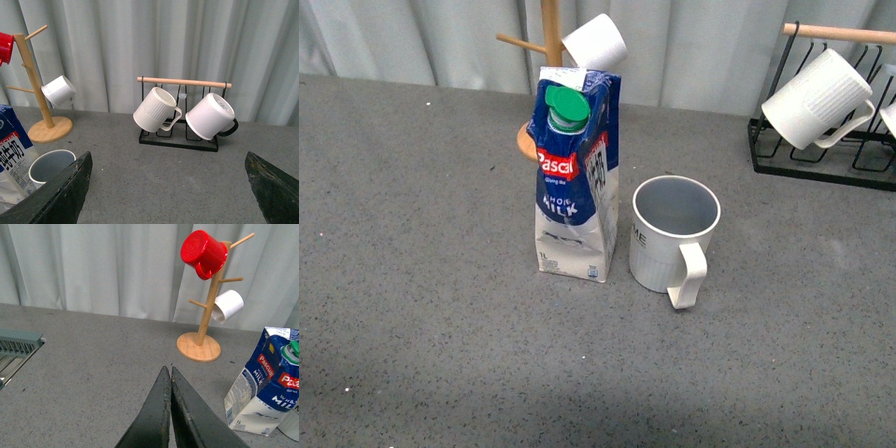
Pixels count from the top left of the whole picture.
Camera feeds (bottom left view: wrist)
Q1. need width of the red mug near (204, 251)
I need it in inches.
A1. 3.7 inches

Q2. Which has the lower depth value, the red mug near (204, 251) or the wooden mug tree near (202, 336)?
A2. the red mug

